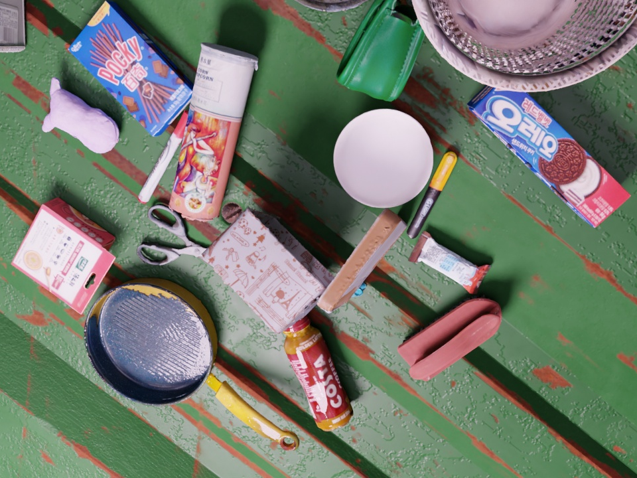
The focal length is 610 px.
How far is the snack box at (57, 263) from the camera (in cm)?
87.8
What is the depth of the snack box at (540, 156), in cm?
72.2
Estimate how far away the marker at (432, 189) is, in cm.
78.2
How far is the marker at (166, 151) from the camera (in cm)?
82.4
